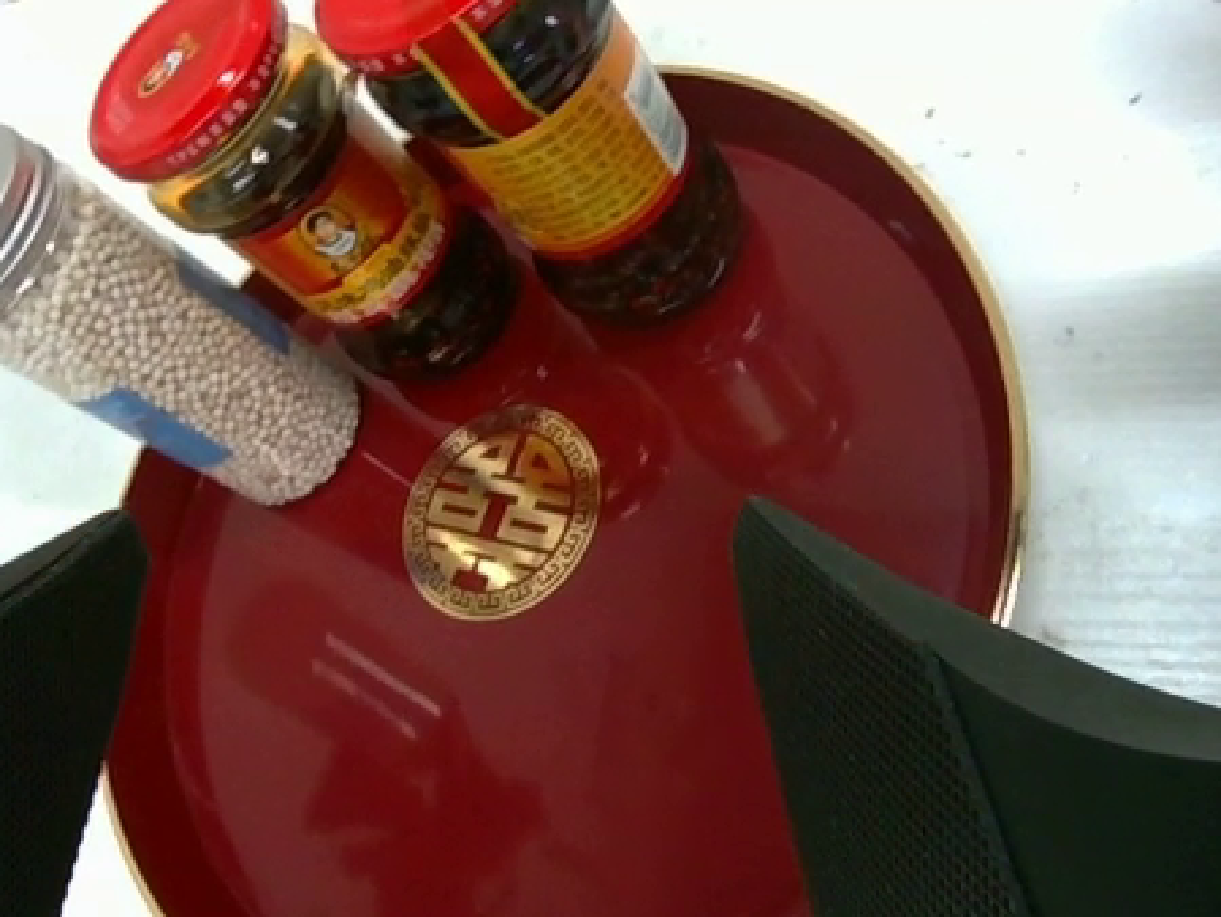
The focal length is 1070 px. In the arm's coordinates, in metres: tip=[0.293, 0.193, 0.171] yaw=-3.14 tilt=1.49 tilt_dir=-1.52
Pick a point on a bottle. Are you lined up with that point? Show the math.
Bottle: pixel (229, 109)
Going straight down, the gripper lands at: (788, 767)
Gap right in the image: about -0.071 m
Gap up in the image: about 0.140 m
Image right, in the arm's axes = (cos(yaw), sin(yaw)) = (cos(-3.14), sin(-3.14)) = (-1.000, -0.002)
Image up, in the arm's axes = (-sin(yaw), cos(yaw)) = (0.002, -1.000)
Move = gap right * image right + gap up * image up = -0.071 * (-1.000, -0.002) + 0.140 * (0.002, -1.000) = (0.071, -0.140) m
New position = tip + move = (0.293, 0.193) + (0.071, -0.140) = (0.364, 0.053) m
Distance to move = sqrt(0.071^2 + (-0.140)^2) = 0.157 m
Lined up (within 0.02 m)? 0.157 >= 0.02, so no
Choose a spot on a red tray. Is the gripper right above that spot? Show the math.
Red tray: pixel (421, 798)
Going straight down, the gripper lands at: (788, 767)
Gap right in the image: about -0.105 m
Gap up in the image: about 0.007 m (measured parallel to the ground, though from here the point appears below the landing spot)
Image right, in the arm's axes = (cos(yaw), sin(yaw)) = (cos(-3.14), sin(-3.14)) = (-1.000, -0.002)
Image up, in the arm's axes = (-sin(yaw), cos(yaw)) = (0.002, -1.000)
Move = gap right * image right + gap up * image up = -0.105 * (-1.000, -0.002) + 0.007 * (0.002, -1.000) = (0.105, -0.007) m
New position = tip + move = (0.293, 0.193) + (0.105, -0.007) = (0.398, 0.186) m
Distance to move = sqrt(0.105^2 + (-0.007)^2) = 0.105 m
Lined up (within 0.02 m)? 0.105 >= 0.02, so no
